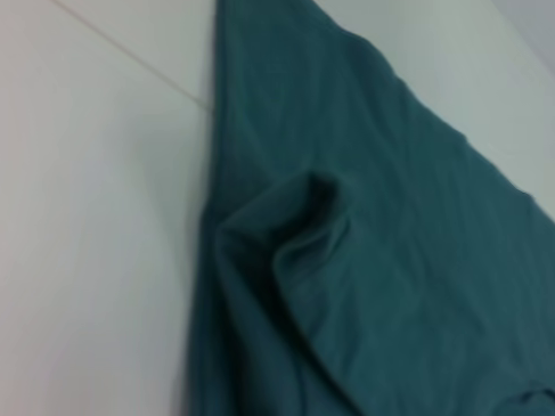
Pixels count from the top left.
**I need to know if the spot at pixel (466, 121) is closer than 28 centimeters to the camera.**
no

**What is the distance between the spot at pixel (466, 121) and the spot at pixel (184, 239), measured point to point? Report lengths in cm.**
41.1 centimeters

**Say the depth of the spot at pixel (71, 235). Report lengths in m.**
0.241 meters

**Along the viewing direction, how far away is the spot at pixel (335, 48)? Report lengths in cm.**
47.7 centimeters

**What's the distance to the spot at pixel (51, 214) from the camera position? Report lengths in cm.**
24.0 centimeters

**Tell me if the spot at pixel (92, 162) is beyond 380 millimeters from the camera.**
no

